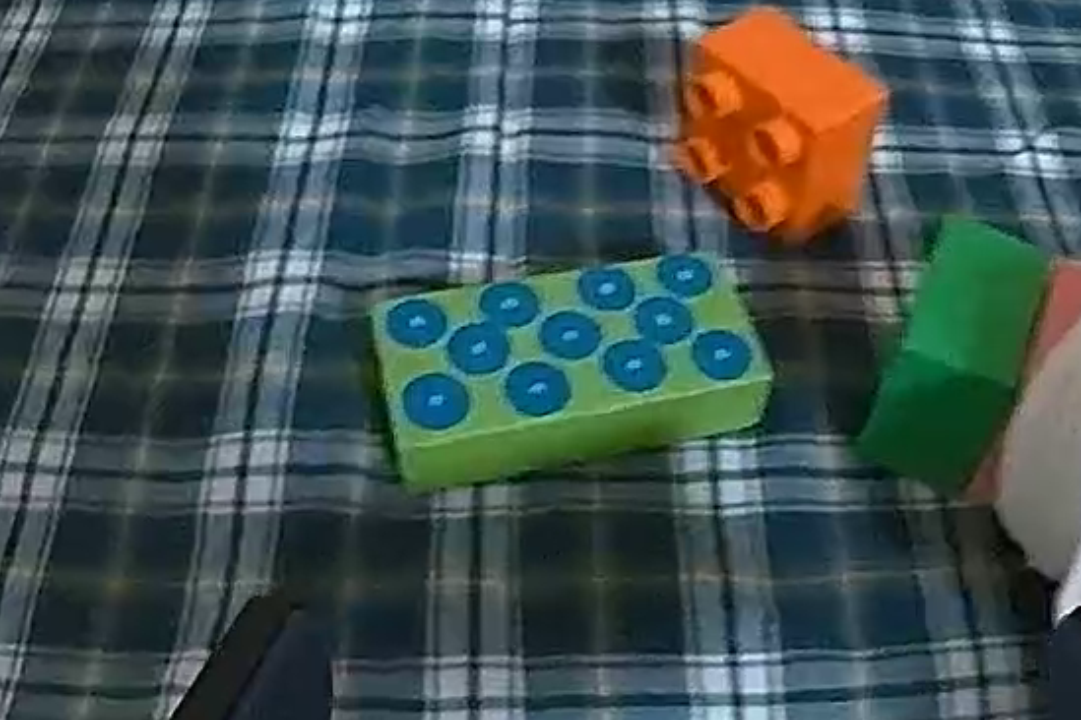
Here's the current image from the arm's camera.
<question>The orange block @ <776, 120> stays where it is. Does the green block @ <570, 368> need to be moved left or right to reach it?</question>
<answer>right</answer>
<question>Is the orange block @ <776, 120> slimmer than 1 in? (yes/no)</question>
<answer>no</answer>
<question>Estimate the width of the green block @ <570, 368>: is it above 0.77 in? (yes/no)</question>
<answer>yes</answer>
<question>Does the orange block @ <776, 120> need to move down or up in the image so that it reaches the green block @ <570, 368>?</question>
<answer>down</answer>
